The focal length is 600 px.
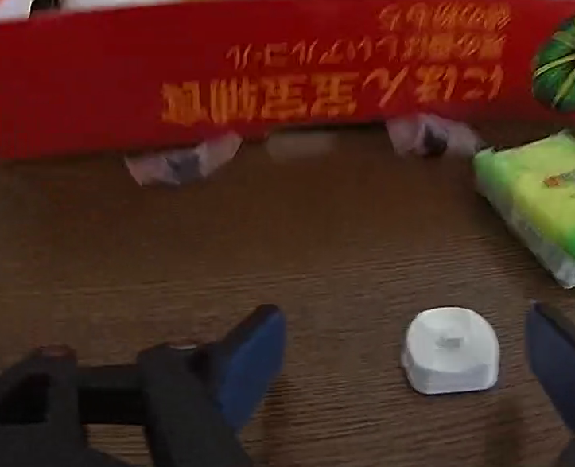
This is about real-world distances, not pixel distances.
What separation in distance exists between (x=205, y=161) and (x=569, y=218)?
0.480ft

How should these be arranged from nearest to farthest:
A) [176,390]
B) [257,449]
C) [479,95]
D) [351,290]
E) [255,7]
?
[176,390]
[257,449]
[351,290]
[255,7]
[479,95]

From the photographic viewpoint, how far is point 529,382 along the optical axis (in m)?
0.168

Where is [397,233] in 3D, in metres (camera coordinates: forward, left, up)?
(0.222, -0.041, 0.000)

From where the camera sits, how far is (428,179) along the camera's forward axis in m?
0.246

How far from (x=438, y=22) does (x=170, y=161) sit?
0.418 ft

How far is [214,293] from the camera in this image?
202mm

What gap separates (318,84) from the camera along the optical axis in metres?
0.251

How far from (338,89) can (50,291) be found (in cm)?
14.6

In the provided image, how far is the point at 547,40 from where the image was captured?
9.69 inches

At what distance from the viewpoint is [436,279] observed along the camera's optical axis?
0.203 m

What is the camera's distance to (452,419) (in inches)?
6.34

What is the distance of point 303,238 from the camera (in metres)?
0.222

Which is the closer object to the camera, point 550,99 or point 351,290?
point 351,290

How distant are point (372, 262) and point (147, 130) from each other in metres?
0.118

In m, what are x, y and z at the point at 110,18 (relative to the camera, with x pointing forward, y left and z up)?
(0.219, 0.073, 0.082)

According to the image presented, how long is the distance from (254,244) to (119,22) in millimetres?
102

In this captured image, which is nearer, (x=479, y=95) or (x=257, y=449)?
(x=257, y=449)

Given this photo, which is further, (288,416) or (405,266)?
(405,266)

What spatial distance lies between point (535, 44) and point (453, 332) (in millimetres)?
152

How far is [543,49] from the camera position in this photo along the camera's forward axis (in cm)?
24.9

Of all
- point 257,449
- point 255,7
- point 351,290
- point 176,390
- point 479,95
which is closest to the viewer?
point 176,390

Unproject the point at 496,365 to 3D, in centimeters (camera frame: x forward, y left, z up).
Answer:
(16.7, -6.1, -4.1)
